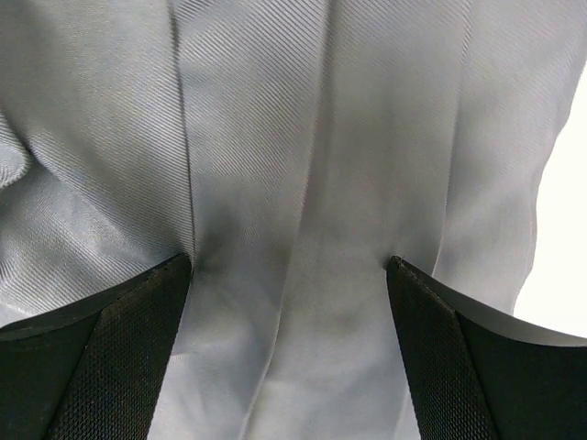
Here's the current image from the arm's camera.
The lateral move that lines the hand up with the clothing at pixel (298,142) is 5 mm to the right.
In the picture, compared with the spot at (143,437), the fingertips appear higher.
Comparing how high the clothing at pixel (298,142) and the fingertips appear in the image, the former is higher.
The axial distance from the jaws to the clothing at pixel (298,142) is 18 mm.
